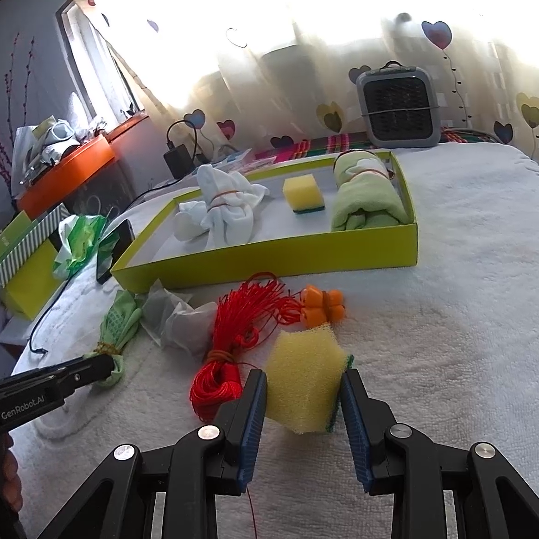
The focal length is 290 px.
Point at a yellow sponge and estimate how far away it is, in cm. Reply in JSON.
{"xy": [303, 379], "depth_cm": 11.0}
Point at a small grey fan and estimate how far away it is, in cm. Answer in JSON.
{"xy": [398, 106], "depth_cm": 32.1}
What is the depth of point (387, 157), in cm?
25.6
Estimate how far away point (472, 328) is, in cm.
13.8
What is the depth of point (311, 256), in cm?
18.9
